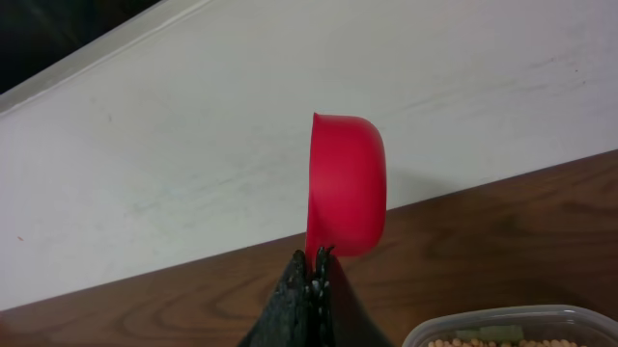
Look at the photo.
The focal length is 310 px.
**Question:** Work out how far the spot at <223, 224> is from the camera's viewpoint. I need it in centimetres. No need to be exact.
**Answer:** The camera is 53 cm from the spot at <223, 224>.

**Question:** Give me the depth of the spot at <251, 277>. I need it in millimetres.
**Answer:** Around 499 mm.

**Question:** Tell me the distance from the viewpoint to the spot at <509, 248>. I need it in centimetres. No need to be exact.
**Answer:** Somewhere near 36 cm.

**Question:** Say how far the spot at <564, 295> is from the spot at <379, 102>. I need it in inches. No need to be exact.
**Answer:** I get 11 in.

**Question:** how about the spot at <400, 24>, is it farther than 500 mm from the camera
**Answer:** No.

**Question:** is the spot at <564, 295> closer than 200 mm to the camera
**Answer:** No.

